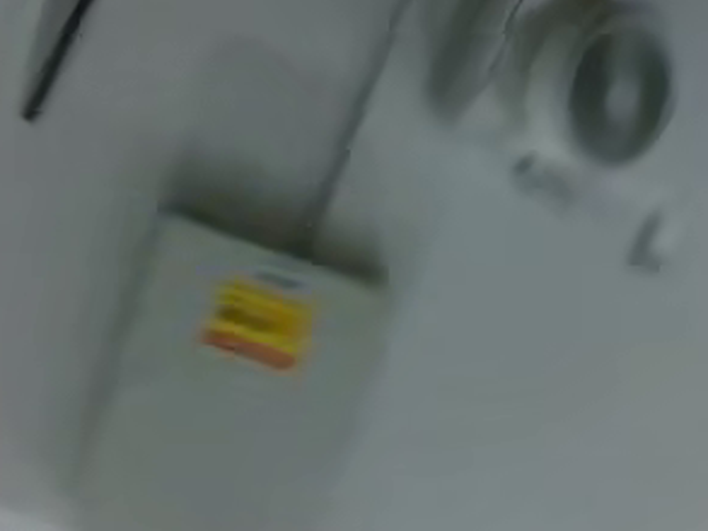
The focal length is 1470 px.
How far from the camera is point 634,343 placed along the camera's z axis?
3227 mm

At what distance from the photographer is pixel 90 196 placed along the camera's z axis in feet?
10.027

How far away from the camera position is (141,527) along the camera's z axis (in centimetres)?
315.1

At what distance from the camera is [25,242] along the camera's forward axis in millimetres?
3055

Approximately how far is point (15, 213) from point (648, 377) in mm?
1409

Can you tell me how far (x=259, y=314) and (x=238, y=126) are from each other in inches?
15.62

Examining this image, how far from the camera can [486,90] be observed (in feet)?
9.701

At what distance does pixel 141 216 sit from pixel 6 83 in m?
0.377

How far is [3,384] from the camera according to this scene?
10.158 feet

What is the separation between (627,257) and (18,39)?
1.355m

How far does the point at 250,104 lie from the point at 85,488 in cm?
88.6

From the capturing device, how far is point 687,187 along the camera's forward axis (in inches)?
118.49

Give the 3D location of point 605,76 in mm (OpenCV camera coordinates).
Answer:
(478, -361, 2805)

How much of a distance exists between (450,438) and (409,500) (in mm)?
168

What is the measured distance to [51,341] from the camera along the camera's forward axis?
309.1 cm

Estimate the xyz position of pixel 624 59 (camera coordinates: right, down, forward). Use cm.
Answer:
(51.3, -39.2, 280.1)

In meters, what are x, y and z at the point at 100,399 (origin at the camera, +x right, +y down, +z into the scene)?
(-0.537, 0.285, 3.116)

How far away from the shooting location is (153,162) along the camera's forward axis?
3060 millimetres
